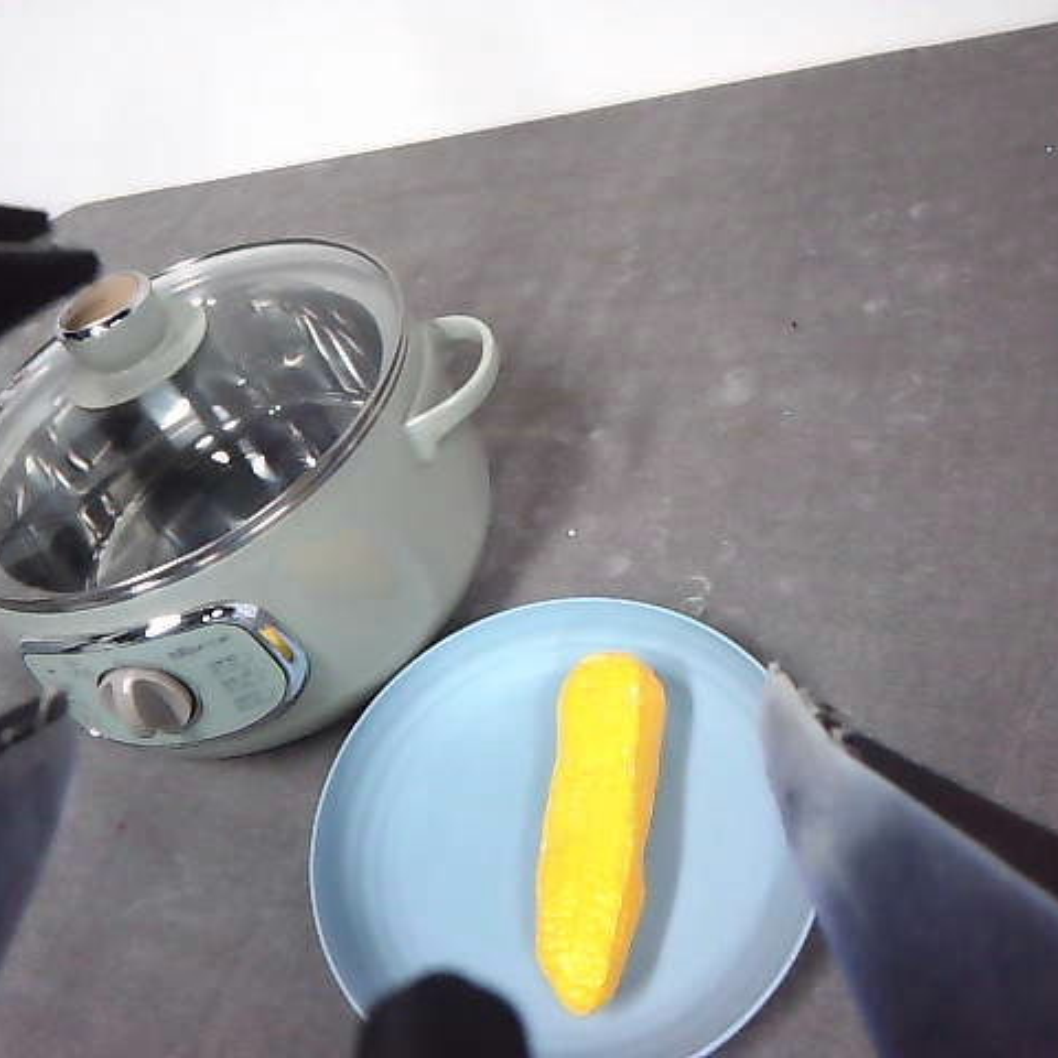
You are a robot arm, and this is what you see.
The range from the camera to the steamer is 40.0 cm.
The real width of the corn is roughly 3.7 cm.
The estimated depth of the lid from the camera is 52.7 cm.
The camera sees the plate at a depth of 40.5 cm.
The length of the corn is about 13.1 cm.
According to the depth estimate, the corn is 35.2 cm from the camera.
